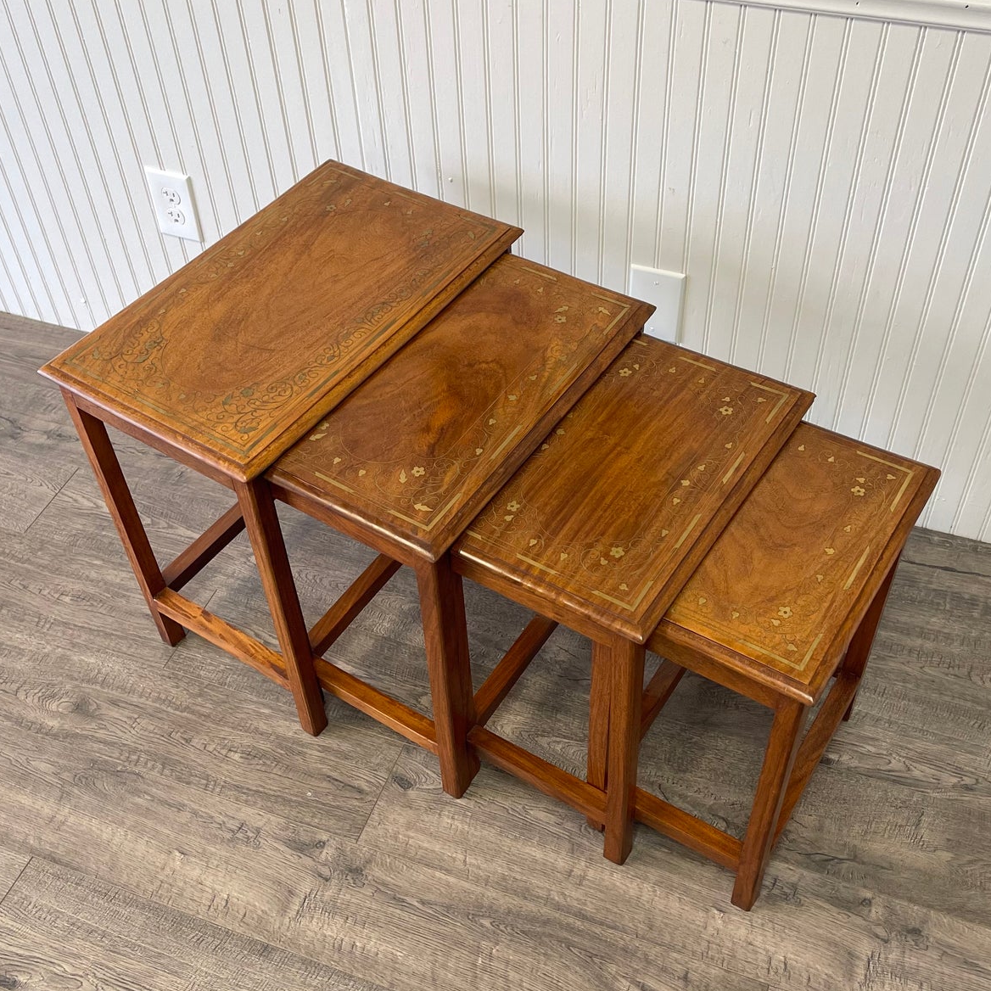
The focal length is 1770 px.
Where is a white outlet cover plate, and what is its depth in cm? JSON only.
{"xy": [660, 298], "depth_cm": 243.1}
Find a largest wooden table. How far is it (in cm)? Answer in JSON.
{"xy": [262, 372], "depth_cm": 205.8}
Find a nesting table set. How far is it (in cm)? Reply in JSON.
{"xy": [501, 486], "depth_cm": 198.1}
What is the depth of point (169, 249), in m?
2.742
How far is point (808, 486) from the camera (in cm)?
199.4
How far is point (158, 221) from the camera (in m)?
2.702
